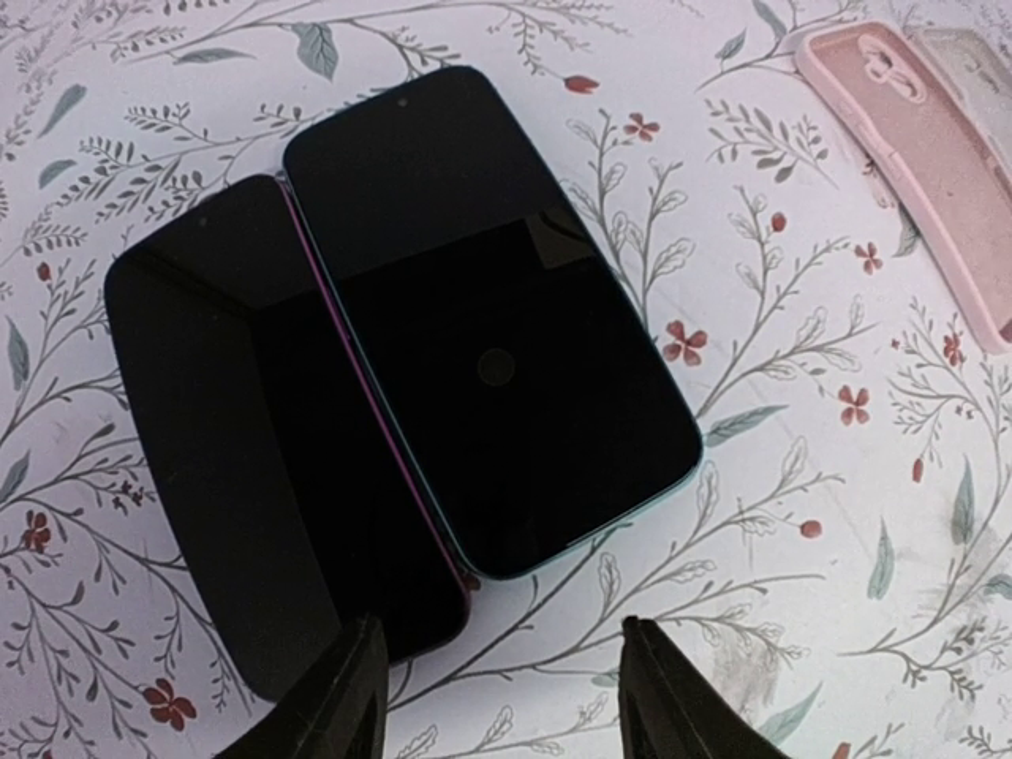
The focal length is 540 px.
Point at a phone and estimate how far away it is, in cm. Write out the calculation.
Position in the image: (535, 410)
Endpoints: (369, 375), (600, 255)
Size in pixels = sqrt((600 - 369)**2 + (375 - 255)**2) = 260 px
True size ~ 7.1 cm
Depth = focal length * true size / size in pixels = 540 * 7.1 / 260 = 14.7 cm
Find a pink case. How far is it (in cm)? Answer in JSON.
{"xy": [887, 90], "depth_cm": 17.1}
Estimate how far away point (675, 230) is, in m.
0.157
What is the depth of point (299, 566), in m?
0.130
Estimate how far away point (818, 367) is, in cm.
14.9
